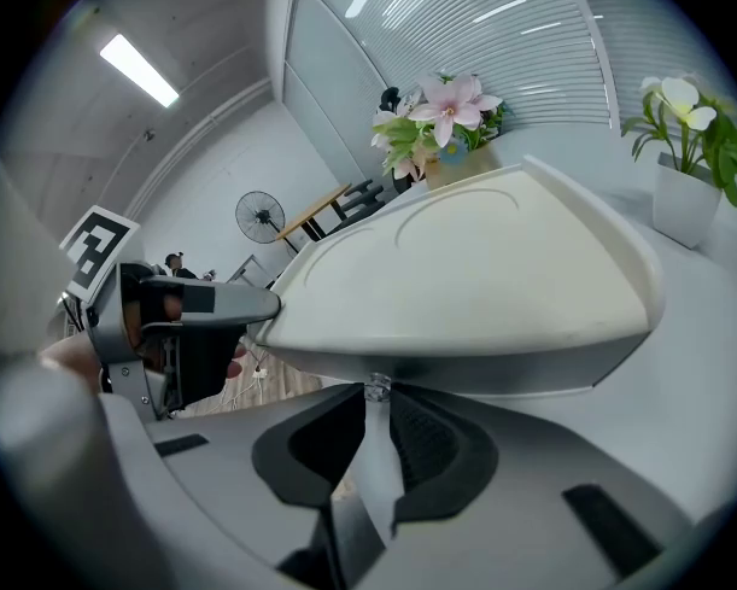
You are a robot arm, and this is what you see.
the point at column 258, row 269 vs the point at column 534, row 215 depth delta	2.93 m
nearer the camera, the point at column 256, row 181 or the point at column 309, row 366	the point at column 309, row 366
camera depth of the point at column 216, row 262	2.77 m
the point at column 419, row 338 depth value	0.07 m
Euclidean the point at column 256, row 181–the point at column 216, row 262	1.58 m
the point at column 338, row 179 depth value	2.73 m
